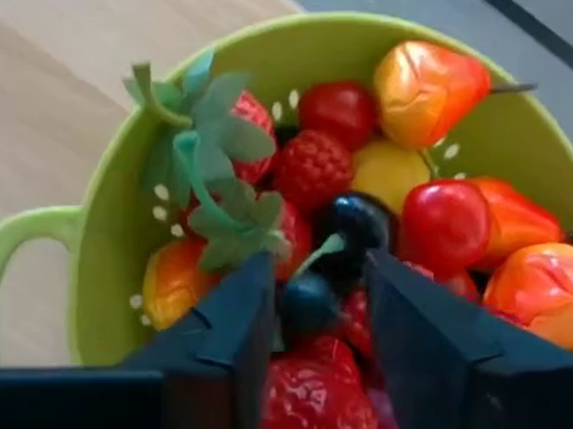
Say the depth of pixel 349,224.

120 millimeters.

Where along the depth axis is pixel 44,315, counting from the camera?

169 millimeters.

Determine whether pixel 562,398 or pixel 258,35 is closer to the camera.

Pixel 562,398.

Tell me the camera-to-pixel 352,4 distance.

1370 millimeters.

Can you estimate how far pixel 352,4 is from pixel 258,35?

1397 millimeters.

